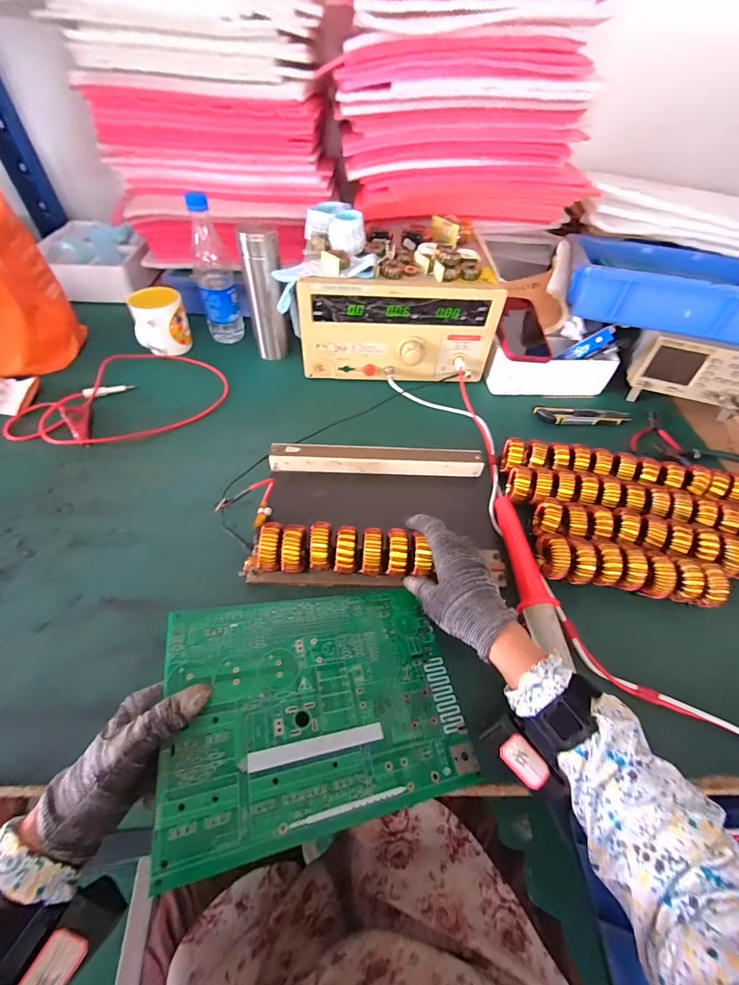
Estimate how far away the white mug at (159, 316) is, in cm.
68.2
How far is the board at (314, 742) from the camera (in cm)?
33.8
